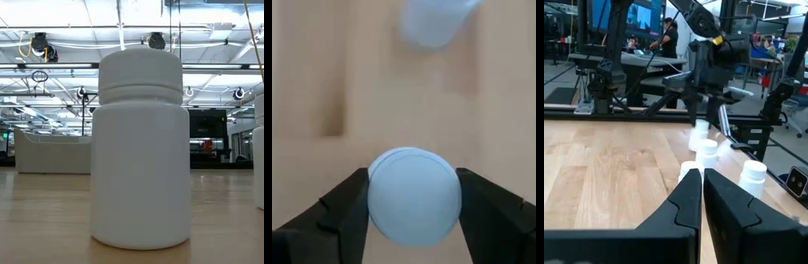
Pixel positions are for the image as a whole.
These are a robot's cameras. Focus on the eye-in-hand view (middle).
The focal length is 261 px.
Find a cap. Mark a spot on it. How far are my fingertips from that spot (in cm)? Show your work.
Where the fingertips would meet: pixel (411, 178), depth: about 10.9 cm
Cap: pixel (369, 198), depth: about 9.1 cm
Ahead = object depth - fingertip depth = 9.1 - 10.9 = -1.8 cm
Right of the fingertips: about -1.6 cm
Down from the fingertips: about 0.4 cm
Total distance = sqrt(ahead^2 + right^2 + down^2) = sqrt((-1.8)^2 + (-1.6)^2 + 0.4^2) = 2.4 cm
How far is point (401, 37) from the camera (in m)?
0.187
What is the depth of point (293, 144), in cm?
17.0
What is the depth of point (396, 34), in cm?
18.7
